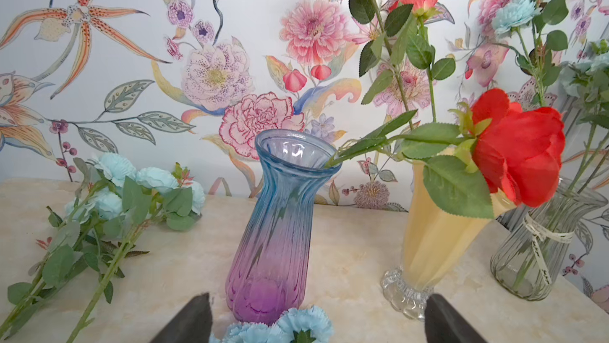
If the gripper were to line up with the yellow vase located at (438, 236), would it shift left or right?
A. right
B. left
A.
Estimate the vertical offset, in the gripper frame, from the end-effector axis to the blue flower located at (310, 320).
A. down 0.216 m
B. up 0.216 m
A.
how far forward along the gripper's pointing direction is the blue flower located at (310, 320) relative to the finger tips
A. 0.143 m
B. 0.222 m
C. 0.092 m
A.
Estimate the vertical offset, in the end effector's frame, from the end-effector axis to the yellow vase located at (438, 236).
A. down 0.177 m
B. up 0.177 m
A.
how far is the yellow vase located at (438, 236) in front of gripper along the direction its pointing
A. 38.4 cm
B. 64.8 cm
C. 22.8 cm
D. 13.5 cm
C.
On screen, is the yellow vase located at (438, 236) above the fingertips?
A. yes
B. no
A.
